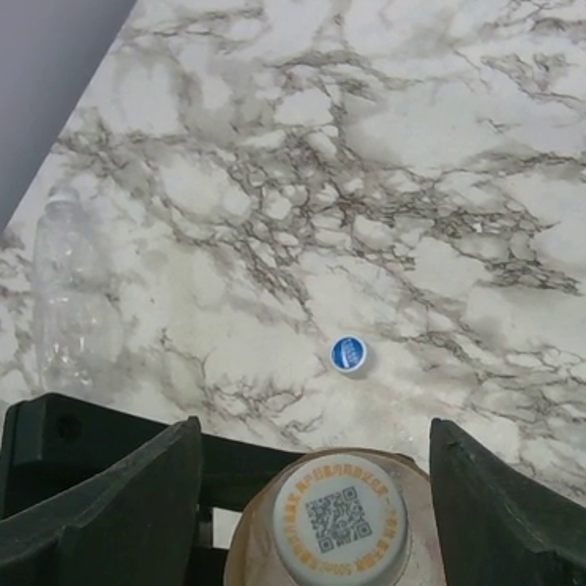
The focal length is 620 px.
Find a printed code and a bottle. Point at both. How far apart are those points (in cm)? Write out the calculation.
Printed code: pixel (337, 517), depth ~ 13.2 cm
Bottle: pixel (334, 561), depth ~ 12.8 cm
Offset across the image ~ 0.8 cm
Depth offset = 13.2 - 12.8 = 0.4 cm
Straight-line distance = sqrt(offset across the image**2 + depth offset**2) = sqrt(0.8**2 + 0.4**2) = 0.9 cm
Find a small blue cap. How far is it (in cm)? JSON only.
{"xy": [348, 356], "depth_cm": 46.3}
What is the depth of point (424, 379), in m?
0.46
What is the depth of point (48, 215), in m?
0.63
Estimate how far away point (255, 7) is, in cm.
61.1
